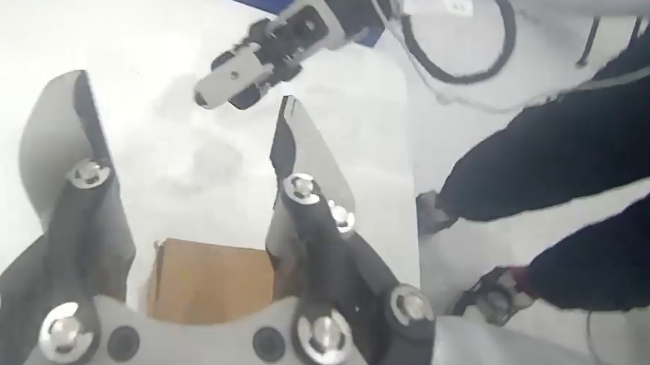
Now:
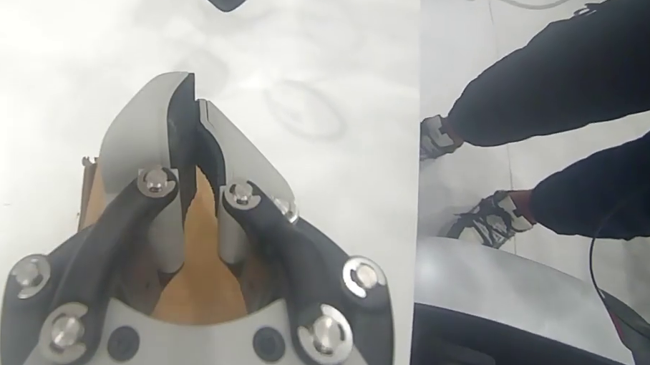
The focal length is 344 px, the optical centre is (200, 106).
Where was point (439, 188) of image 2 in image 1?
[440, 265]
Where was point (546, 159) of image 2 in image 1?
[539, 235]
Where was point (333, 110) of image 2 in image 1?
hidden
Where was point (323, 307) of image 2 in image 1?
on the gripper
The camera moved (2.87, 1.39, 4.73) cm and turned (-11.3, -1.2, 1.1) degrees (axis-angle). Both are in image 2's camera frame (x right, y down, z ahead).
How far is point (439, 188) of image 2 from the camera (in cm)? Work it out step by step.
In image 1: (440, 265)
Lens distortion: too large to triangulate
Estimated depth ≈ 103.3 cm
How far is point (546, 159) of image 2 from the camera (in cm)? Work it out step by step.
In image 1: (539, 235)
Lens distortion: too large to triangulate
Estimated depth ≈ 113.4 cm
